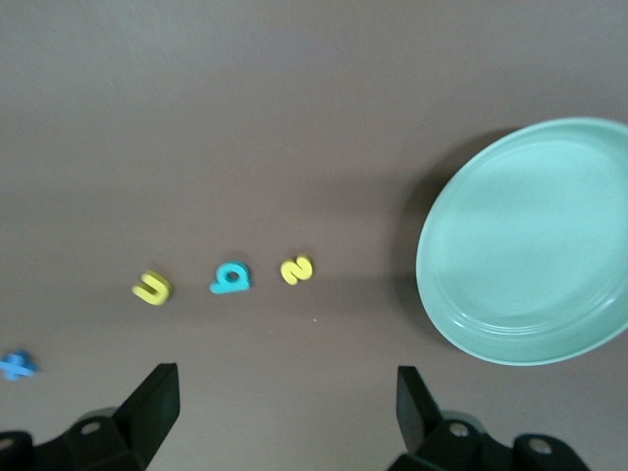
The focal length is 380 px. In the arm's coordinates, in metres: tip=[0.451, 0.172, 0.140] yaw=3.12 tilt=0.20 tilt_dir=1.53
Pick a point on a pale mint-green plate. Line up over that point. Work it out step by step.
Pale mint-green plate: at (522, 257)
Going straight down, the gripper lands at: (301, 251)
Gap right in the picture ≈ 0.181 m
Gap up in the picture ≈ -0.007 m
Picture right, in the arm's axes = (cos(yaw), sin(yaw)) = (cos(3.12), sin(3.12)) = (-1.000, 0.022)
Picture up, in the arm's axes = (-sin(yaw), cos(yaw)) = (-0.022, -1.000)
Move = gap right · picture right + gap up · picture up = 0.181 · (-1.000, 0.022) + (-0.007) · (-0.022, -1.000) = (-0.181, 0.011) m
Target = tip + move = (0.451, 0.172) + (-0.181, 0.011) = (0.270, 0.183) m
Distance to move = √((-0.181)² + 0.011²) = 0.181 m
Already lined up (within 0.02 m)? 0.181 ≥ 0.02, so no
